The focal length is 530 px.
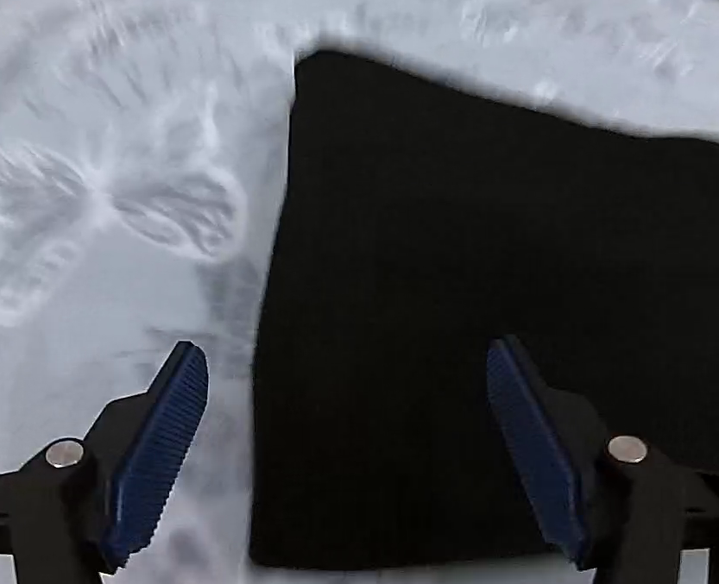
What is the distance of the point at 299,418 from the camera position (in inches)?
6.14

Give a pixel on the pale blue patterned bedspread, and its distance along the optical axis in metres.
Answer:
(3,207), 0.233 metres

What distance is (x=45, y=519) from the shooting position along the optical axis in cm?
6.2

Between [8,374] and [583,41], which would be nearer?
[8,374]

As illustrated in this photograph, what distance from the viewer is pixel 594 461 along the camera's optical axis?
0.079 metres

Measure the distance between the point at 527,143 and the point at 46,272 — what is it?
0.226 m

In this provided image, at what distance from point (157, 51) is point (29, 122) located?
101 millimetres

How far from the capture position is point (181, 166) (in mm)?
258

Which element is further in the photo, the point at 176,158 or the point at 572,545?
the point at 176,158

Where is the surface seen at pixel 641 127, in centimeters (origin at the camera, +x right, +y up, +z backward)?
(19.0, 10.3, -30.7)

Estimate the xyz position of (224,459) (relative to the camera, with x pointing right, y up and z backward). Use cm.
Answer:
(-4.8, -6.2, -18.3)

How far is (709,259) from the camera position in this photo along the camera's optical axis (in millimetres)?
189

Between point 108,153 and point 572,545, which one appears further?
point 108,153

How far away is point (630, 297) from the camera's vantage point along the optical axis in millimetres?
181

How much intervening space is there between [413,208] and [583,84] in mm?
222

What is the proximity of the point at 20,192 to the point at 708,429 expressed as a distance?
330mm

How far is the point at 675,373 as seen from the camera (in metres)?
0.166

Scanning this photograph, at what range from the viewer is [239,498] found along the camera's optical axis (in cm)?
17.6
